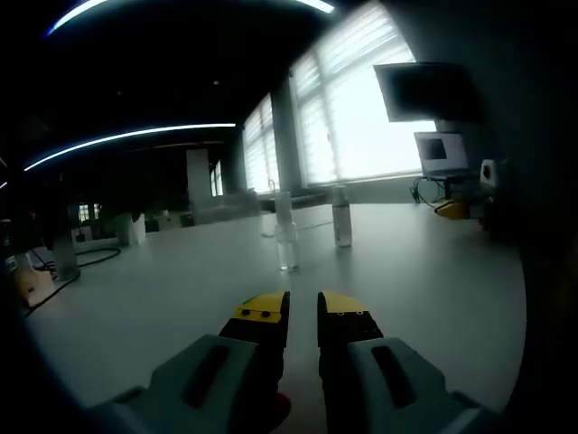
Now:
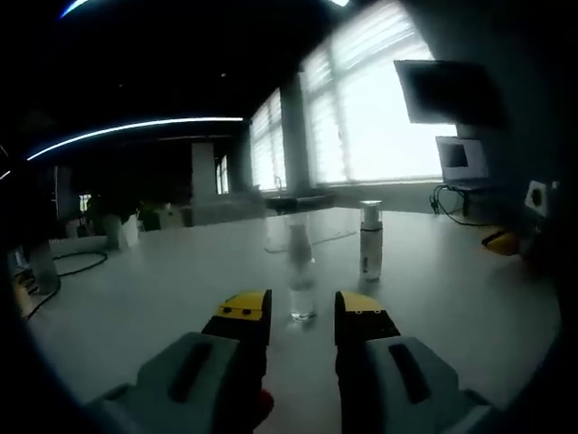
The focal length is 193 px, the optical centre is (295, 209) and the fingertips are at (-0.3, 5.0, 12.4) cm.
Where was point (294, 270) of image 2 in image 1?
[281, 228]
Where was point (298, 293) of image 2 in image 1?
[284, 247]
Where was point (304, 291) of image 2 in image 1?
[289, 245]
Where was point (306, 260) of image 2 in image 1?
[289, 221]
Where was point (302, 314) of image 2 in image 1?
[289, 266]
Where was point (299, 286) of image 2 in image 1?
[285, 242]
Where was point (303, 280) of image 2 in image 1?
[288, 237]
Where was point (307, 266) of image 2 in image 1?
[290, 226]
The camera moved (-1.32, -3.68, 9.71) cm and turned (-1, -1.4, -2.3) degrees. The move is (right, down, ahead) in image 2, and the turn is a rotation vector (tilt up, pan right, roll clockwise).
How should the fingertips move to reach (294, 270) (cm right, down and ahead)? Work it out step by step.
Same point in image 1: (281, 228)
Lens distortion: small
With the camera's turn undone = (281, 228) rotated by (1, 1.4, 2.3) degrees = (285, 224)
Disparity in y = 224 − 270 = -46 px
Pixels from centre = 224 − 209 = 15 px
Depth = (focal length × move down − pixels from centre × move ahead) ÷ disparity = (193 × (-3.68) − 15 × 9.71) ÷ (-46) = (-710.24 − 145.65) ÷ (-46) = -855.89 ÷ (-46) = 18.6 cm
Right of the camera ≈ 0.0 cm
Down from the camera ≈ 6.1 cm
Offset = (right, down, depth) − fingertips = (0.0, 6.1, 18.6) − (-0.3, 5.0, 12.4) = (0.3, 1.1, 6.2) cm
Between the fingers? no
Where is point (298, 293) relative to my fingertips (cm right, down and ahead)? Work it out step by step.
Same point in image 1: (284, 247)
Lens distortion: too large to triangulate
Depth by eye ≈ 18.6 cm
Right of the camera ≈ 0.4 cm
Down from the camera ≈ 8.7 cm
Offset = (right, down, depth) − fingertips = (0.4, 8.7, 18.6) − (-0.3, 5.0, 12.4) = (0.7, 3.7, 6.2) cm
Between the fingers? no
